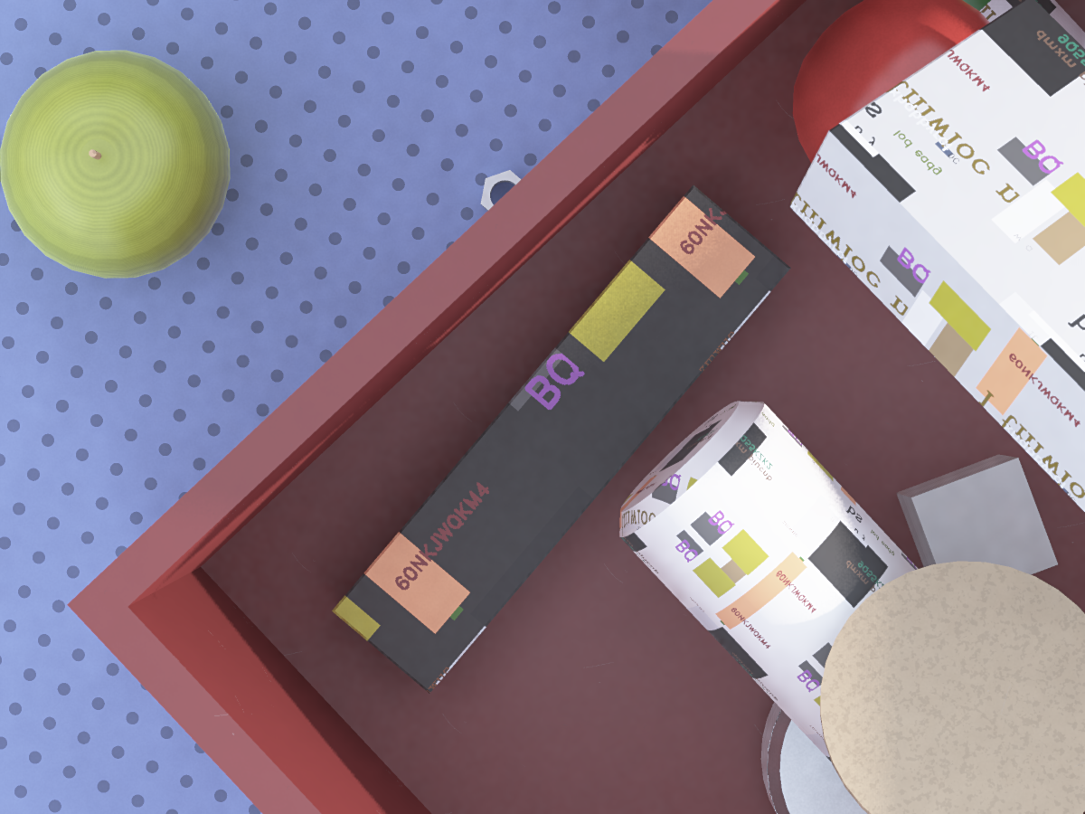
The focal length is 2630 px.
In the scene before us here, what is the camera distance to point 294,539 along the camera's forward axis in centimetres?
95.0

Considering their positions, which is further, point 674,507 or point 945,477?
point 945,477

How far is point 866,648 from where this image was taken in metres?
0.839

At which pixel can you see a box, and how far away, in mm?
[561, 439], 910 mm

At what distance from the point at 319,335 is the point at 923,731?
26.9 cm

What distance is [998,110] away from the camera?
2.553 ft

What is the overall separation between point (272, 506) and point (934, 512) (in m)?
0.237

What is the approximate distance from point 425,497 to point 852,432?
0.156 meters

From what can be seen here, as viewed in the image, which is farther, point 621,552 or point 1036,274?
point 621,552

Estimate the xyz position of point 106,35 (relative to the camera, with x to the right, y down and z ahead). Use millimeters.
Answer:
(-158, -134, 951)

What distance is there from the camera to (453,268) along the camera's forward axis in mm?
782

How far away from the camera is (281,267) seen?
95.2cm

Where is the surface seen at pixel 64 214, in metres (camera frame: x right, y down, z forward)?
(-0.161, -0.065, 0.884)

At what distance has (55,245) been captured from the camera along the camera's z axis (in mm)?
896

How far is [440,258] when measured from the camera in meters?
0.782

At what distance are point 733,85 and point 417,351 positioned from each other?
0.169m

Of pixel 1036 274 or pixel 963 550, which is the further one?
pixel 963 550

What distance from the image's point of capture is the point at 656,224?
37.35 inches
